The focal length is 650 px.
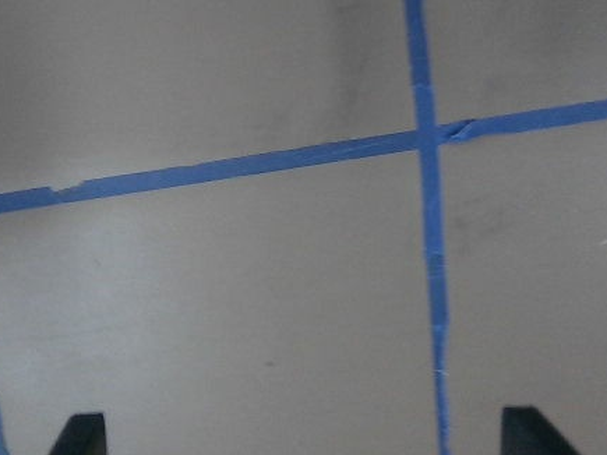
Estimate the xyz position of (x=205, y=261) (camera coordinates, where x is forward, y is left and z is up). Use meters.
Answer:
(0.332, 0.050, -0.018)

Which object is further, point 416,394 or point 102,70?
point 416,394

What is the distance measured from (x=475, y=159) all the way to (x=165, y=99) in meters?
0.16

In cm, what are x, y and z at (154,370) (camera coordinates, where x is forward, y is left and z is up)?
(34.4, 7.9, -7.6)

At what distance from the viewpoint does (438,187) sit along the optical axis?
13.24 inches

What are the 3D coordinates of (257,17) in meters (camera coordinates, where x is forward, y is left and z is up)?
(0.303, 0.022, 0.100)

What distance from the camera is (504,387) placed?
37.1 cm

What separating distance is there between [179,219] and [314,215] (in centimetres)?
6.9

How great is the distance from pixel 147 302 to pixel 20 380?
3.17 inches

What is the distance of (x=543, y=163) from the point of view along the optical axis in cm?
33.9

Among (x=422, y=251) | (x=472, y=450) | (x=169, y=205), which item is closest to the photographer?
(x=169, y=205)

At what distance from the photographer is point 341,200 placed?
0.33m

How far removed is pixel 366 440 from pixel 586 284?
0.15m

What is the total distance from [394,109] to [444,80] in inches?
1.11

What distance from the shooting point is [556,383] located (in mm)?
374

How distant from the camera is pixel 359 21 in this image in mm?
310

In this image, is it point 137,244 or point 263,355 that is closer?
point 137,244

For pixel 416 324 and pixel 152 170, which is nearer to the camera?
pixel 152 170

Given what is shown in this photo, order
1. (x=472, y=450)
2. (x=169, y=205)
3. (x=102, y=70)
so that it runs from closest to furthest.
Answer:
(x=102, y=70) → (x=169, y=205) → (x=472, y=450)

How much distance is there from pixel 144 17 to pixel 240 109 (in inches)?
2.48

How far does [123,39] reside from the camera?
29.8 cm

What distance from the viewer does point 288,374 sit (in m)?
0.35

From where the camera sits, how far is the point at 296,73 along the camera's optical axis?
312 mm
